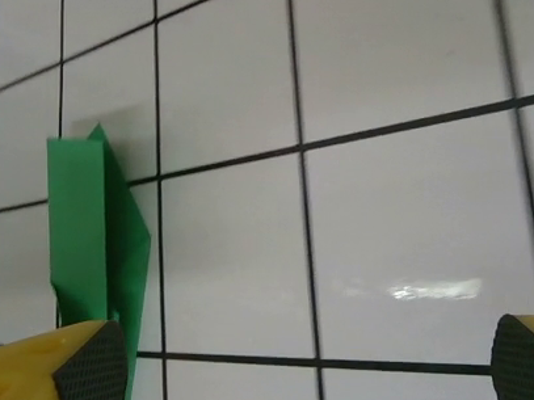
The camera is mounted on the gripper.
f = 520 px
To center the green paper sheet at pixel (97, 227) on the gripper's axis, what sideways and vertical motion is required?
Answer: 123 mm left, 105 mm down
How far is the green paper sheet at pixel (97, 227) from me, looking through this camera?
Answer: approx. 311 mm
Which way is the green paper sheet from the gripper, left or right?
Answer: left
